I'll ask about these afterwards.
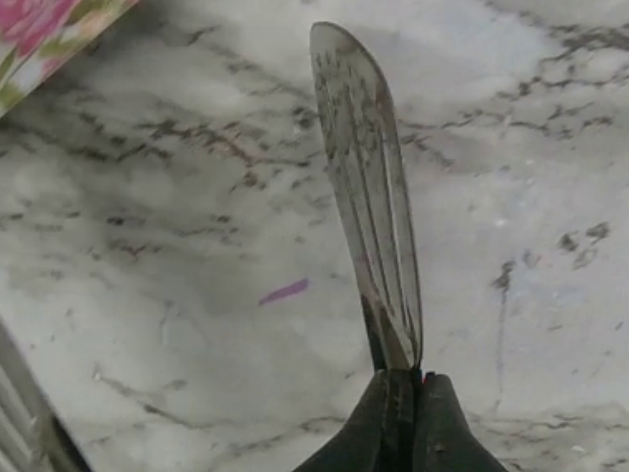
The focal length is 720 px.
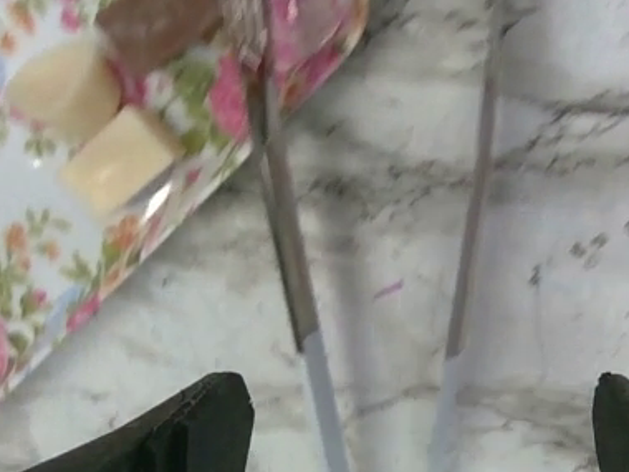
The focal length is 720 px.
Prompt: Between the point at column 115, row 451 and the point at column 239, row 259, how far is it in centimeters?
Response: 15.8 cm

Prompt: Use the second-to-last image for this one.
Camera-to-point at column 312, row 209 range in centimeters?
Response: 15.7 cm

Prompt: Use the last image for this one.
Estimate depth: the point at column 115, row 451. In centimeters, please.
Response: 10.3 cm

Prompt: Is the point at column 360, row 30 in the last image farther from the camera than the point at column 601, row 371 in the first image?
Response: yes

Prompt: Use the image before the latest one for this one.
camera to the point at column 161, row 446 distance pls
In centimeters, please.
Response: 18.5 cm

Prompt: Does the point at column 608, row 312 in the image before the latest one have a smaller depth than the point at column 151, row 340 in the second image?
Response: yes

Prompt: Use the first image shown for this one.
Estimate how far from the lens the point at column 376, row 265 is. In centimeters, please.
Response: 15.9 cm

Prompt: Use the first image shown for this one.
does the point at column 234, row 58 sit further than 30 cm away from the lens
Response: no

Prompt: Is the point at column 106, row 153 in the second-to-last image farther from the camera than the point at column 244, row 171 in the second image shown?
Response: no

